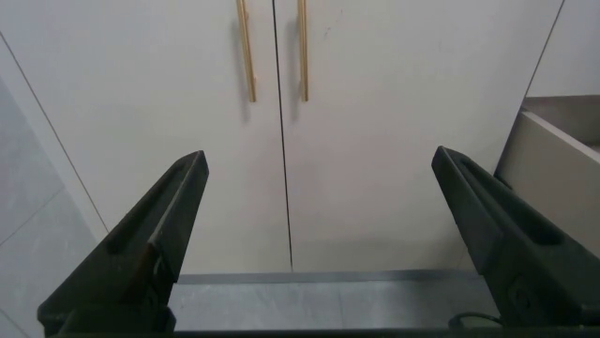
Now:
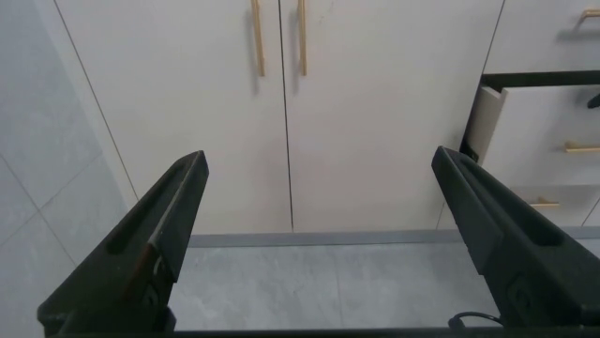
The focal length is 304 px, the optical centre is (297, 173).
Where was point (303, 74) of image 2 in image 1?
[304, 99]
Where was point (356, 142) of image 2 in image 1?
[368, 176]
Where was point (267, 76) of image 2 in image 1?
[260, 100]
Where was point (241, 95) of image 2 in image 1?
[228, 122]
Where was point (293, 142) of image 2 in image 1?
[292, 175]
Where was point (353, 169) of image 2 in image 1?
[363, 205]
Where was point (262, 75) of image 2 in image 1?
[253, 100]
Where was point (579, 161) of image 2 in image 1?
out of view
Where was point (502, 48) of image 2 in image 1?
[554, 67]
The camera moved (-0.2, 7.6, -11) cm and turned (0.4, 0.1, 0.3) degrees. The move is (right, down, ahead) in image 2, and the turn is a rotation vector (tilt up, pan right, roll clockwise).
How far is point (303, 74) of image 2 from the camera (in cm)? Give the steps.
Same point in image 1: (304, 99)
Lens distortion: small
Without the rotation = (304, 99) rotated by (-0.4, -0.1, -0.3) degrees = (303, 101)
Disparity in y = 101 - 74 = 27 px
Pixels from centre = 101 - 173 = -72 px
Depth = (focal length * move down - pixels from centre * move ahead) / disparity = (304 * 7.6 - (-72) * (-11)) / 27 = (2310.4 - 792) / 27 = 1518.4 / 27 = 56.2 cm
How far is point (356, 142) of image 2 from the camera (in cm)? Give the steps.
Same point in image 1: (368, 176)
Lens distortion: small
Without the rotation = (368, 176) rotated by (-0.4, -0.1, -0.3) degrees = (367, 178)
Disparity in y = 178 - 142 = 36 px
Pixels from centre = 178 - 173 = 5 px
Depth = (focal length * move down - pixels from centre * move ahead) / disparity = (304 * 7.6 - 5 * (-11)) / 36 = (2310.4 - (-55)) / 36 = 2365.4 / 36 = 65.7 cm
